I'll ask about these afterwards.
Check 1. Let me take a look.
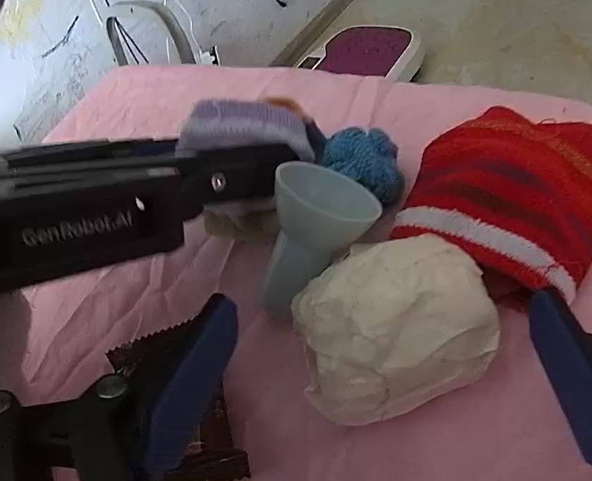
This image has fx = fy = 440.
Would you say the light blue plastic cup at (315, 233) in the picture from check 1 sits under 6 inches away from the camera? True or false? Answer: True
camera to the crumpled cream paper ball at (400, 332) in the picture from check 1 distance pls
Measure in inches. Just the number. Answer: 3.9
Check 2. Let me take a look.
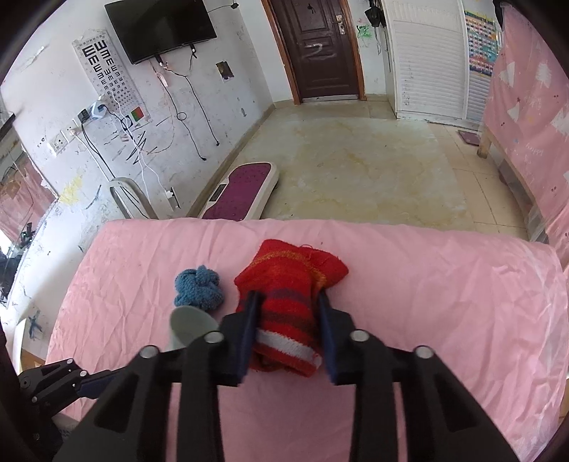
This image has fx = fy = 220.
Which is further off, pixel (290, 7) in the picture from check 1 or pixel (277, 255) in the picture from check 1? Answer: pixel (290, 7) in the picture from check 1
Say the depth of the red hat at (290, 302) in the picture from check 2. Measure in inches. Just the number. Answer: 3.9
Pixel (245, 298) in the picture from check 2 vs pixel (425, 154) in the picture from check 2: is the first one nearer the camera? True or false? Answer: True
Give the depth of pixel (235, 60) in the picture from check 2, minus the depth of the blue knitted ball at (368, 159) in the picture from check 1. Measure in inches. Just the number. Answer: 55.6
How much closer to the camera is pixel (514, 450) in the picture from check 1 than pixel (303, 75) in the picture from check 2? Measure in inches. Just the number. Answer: 76.5
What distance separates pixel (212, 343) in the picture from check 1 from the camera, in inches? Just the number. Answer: 3.8
